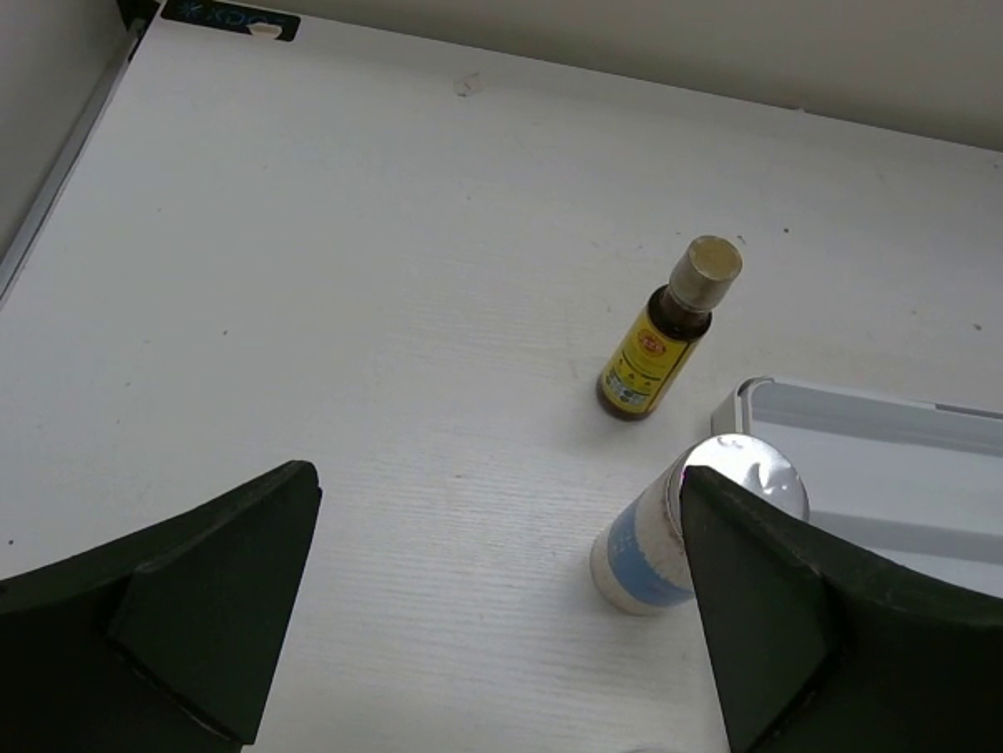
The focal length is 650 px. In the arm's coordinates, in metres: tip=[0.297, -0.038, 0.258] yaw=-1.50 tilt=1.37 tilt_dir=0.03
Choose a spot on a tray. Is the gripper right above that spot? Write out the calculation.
Tray: at (942, 489)
Spot straight below the gripper: (433, 635)
Gap right in the image ~ 0.344 m
Gap up in the image ~ 0.102 m
Image right, in the arm's axes = (cos(yaw), sin(yaw)) = (cos(-1.50), sin(-1.50)) = (0.071, -0.997)
Image up, in the arm's axes = (-sin(yaw), cos(yaw)) = (0.997, 0.071)
Move = gap right * image right + gap up * image up = 0.344 * (0.071, -0.997) + 0.102 * (0.997, 0.071) = (0.126, -0.336) m
Goal = tip + move = (0.297, -0.038) + (0.126, -0.336) = (0.423, -0.374) m
Length of the move = sqrt(0.126**2 + (-0.336)**2) = 0.359 m
Lined up (within 0.02 m)? 0.359 >= 0.02, so no
